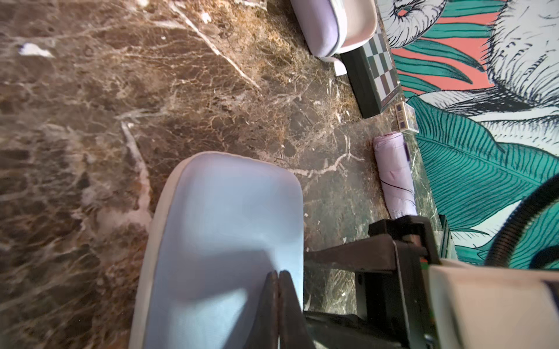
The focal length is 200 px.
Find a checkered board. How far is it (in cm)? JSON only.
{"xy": [374, 75], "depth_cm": 30.4}
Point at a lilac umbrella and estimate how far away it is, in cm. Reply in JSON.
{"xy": [392, 175], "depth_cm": 30.1}
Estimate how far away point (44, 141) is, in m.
0.08
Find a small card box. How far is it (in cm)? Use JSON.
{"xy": [406, 120], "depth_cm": 43.2}
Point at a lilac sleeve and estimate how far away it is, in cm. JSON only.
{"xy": [327, 27], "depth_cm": 18.4}
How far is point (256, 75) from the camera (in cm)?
17.5
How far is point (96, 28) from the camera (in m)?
0.10
